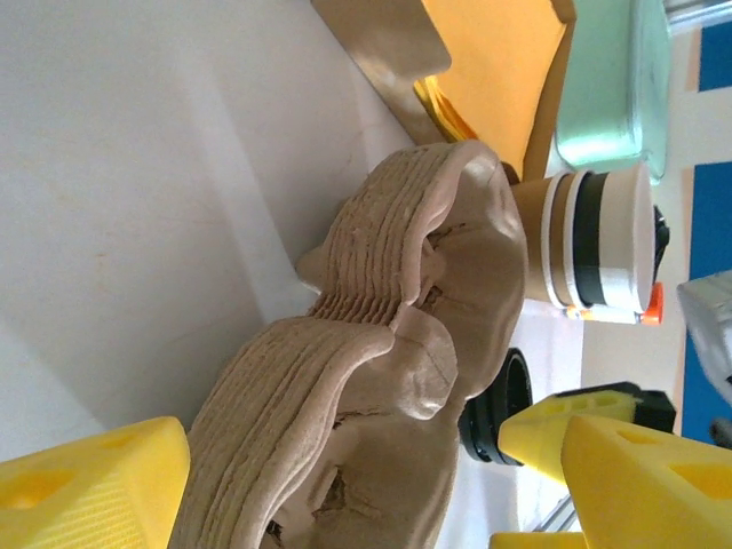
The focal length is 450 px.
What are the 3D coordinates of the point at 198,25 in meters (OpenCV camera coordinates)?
(-0.070, -0.103, 0.184)

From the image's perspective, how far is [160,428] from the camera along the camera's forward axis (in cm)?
8.5

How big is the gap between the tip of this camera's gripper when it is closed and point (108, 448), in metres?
0.049

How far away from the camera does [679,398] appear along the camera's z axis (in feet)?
2.129

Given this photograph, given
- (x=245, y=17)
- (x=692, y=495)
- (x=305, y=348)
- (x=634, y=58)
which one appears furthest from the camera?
(x=634, y=58)

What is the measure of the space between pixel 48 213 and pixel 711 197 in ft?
2.594

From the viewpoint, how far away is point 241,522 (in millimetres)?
116

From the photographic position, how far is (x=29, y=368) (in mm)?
144

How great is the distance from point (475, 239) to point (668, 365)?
60.0cm

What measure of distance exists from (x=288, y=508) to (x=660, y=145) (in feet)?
2.205

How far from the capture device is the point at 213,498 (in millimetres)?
123

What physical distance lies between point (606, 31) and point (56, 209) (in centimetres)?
57.7

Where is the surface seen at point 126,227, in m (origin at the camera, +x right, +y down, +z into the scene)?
(-0.089, -0.017, 0.165)

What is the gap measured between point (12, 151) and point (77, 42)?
0.144ft

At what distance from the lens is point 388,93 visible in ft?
0.876

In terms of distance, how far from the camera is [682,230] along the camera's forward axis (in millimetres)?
664

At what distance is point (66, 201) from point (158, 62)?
6.5 centimetres

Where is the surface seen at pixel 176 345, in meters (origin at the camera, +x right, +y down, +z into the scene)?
(-0.077, 0.029, 0.182)

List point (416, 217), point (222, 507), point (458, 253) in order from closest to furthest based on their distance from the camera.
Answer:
point (222, 507) → point (416, 217) → point (458, 253)

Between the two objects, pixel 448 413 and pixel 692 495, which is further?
pixel 448 413

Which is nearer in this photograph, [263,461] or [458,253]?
[263,461]

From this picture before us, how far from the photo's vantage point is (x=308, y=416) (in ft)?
0.418

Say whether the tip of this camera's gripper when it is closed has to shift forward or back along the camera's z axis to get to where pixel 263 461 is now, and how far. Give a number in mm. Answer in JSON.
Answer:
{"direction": "forward", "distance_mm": 30}

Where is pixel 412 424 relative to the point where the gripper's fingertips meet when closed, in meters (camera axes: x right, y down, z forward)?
(0.019, 0.032, 0.106)

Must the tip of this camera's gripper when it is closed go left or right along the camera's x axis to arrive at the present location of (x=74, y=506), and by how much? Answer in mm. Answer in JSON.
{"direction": "left", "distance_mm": 42}

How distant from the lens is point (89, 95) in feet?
0.507

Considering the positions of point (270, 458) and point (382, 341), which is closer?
point (270, 458)
